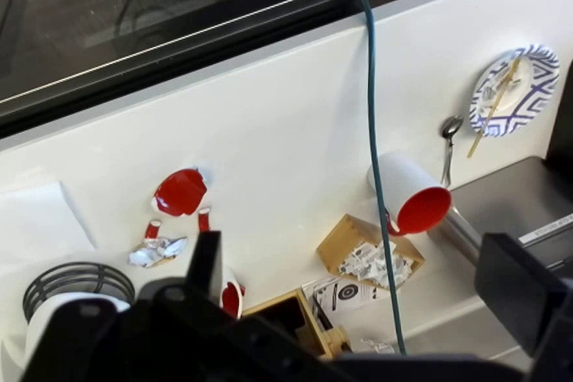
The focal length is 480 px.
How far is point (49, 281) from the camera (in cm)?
69.0
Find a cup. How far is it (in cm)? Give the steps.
Location: (418, 199)
Endpoints: (411, 160), (422, 231)
Apparent size = sqrt((422 - 411)^2 + (231 - 160)^2) = 72 px
True size ≈ 10.8 cm
Depth = focal length * true size / apparent size = 480 * 10.8 / 72 = 72.0 cm
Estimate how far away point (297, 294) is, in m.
0.89
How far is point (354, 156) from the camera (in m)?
0.75
